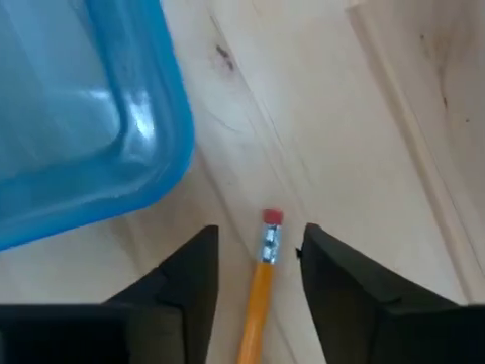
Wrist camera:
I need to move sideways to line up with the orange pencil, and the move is 0.8 centimeters to the right.
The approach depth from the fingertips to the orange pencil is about 1.9 centimeters.
